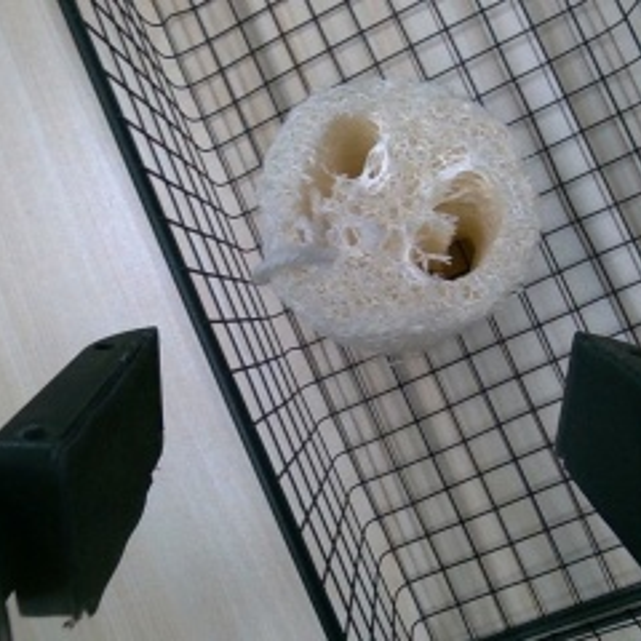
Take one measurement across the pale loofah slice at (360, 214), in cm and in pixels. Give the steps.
Actual span ≈ 5.9 cm
Endpoints: (258, 208), (538, 226)
Span in pixels = √((538 - 258)² + (226 - 208)²) = 281 px
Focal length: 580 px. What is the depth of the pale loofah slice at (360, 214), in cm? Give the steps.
Distance from the camera = focal length · actual span / span in pixels = 580 · 5.9 / 281 = 12.2 cm
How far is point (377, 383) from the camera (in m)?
0.204
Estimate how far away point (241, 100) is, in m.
0.210
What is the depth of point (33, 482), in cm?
6.5
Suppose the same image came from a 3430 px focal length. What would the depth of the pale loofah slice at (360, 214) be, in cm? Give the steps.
Distance from the camera = focal length · actual span / span in pixels = 3430 · 5.9 / 281 = 72.0 cm
